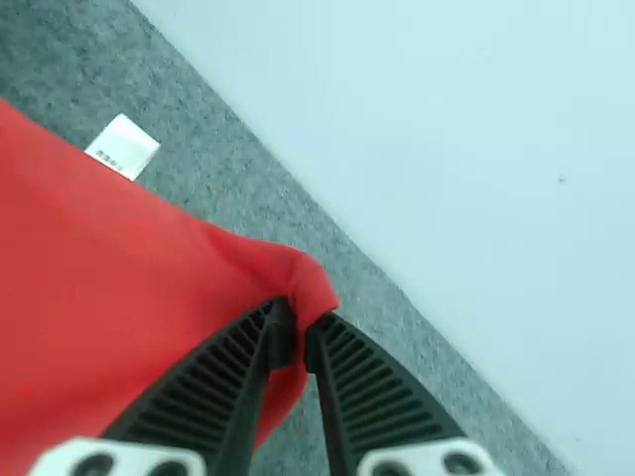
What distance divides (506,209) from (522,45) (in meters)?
0.097

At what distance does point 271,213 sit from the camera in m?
0.268

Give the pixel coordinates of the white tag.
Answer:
(124, 147)

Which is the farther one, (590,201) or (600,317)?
(600,317)

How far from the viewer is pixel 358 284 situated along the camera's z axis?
0.297m

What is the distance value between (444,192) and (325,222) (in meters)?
0.078

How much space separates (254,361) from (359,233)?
211 millimetres

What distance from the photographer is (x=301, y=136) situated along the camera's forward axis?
0.280 metres

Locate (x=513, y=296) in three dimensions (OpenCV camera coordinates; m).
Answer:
(0.130, 0.040, 0.315)

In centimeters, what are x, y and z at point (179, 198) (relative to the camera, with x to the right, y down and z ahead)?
(-7.7, -2.1, 23.2)

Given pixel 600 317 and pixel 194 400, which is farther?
pixel 600 317

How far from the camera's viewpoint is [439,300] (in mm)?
332

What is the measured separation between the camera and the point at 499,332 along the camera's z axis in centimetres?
33.7

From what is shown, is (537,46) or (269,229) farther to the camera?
(269,229)

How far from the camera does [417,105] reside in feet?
0.844

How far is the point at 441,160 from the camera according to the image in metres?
0.272

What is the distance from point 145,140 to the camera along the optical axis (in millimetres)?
230

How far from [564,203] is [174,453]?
260mm
